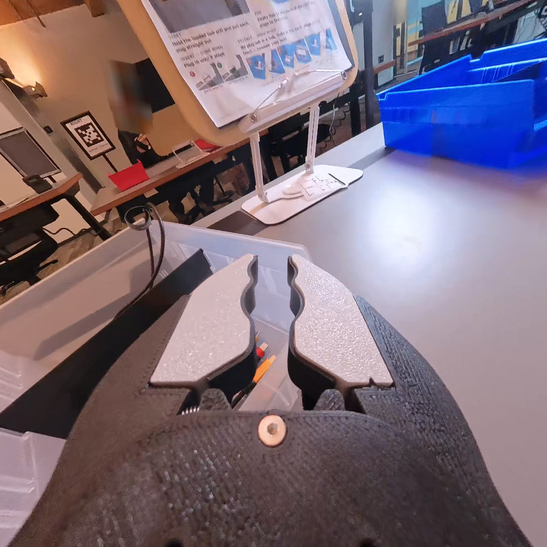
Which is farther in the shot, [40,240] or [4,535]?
[40,240]

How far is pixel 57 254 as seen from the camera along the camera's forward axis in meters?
3.418

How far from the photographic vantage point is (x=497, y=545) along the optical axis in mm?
38

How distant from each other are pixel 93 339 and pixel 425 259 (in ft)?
1.048

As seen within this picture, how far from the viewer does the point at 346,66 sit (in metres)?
0.384

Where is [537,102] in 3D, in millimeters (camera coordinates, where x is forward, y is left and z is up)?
(396, -455, 295)

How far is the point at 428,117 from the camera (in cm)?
38.3

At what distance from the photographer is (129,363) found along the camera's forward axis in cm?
6.8

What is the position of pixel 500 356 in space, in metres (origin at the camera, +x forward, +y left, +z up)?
(0.161, -0.159, -0.058)

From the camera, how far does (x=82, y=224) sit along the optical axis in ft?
12.349

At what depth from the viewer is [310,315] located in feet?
0.280

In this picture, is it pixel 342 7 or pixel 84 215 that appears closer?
pixel 342 7

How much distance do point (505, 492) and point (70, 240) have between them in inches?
201.59

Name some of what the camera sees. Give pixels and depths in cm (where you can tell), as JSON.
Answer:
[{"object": "clear plastic storage box", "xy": [89, 284]}, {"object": "grey table", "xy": [414, 266], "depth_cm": 24.3}, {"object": "thin black cable", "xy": [152, 266]}]

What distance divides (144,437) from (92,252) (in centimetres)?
31.4

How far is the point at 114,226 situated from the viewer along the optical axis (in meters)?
3.561

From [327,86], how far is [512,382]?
426 mm

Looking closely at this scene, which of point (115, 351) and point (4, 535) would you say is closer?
point (4, 535)
